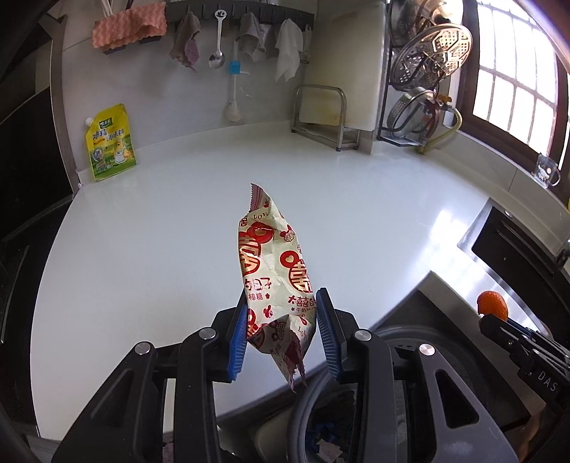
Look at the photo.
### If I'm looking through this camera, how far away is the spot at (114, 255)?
About 21 centimetres from the camera.

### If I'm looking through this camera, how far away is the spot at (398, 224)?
About 29 centimetres from the camera.

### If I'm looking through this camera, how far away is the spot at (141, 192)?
About 33 centimetres from the camera.

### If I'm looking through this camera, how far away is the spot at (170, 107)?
About 43 centimetres from the camera.

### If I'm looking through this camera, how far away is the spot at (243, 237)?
About 13 centimetres from the camera.

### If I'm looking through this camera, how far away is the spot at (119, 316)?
About 15 centimetres from the camera.

